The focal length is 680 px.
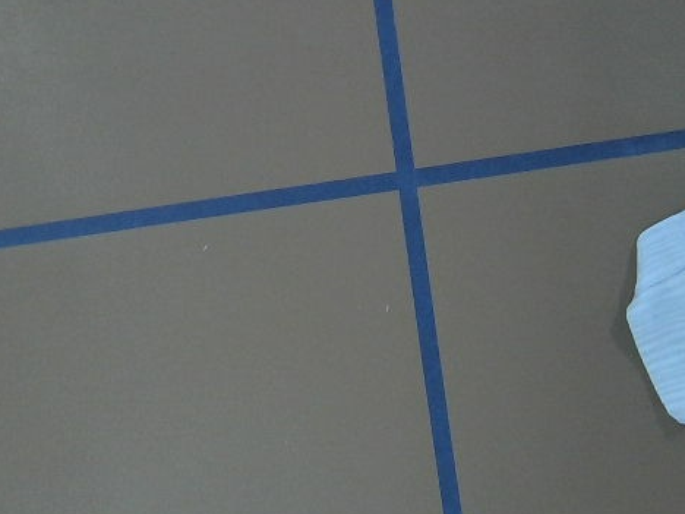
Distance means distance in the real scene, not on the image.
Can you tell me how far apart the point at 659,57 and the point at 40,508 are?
41.5cm

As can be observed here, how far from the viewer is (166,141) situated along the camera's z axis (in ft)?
1.23

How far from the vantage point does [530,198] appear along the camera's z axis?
0.36 metres

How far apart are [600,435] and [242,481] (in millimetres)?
195

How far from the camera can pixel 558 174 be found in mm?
360

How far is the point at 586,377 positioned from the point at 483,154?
13.1 centimetres

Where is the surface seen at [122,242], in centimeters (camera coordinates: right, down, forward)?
(-12.0, -0.8, 37.7)

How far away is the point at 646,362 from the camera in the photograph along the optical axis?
1.153 feet

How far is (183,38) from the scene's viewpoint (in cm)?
37.4

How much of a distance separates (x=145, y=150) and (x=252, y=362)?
12.9cm

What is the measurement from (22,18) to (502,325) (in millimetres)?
310

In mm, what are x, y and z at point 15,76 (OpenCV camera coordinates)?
(-179, -98, 381)

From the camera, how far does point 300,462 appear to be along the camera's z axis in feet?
1.21

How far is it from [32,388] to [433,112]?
10.49 inches

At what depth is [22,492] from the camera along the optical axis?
0.38m

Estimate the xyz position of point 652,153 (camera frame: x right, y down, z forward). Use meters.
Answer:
(0.164, -0.055, 0.356)

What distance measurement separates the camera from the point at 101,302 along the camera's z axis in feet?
1.24

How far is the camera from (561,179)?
36.0 cm
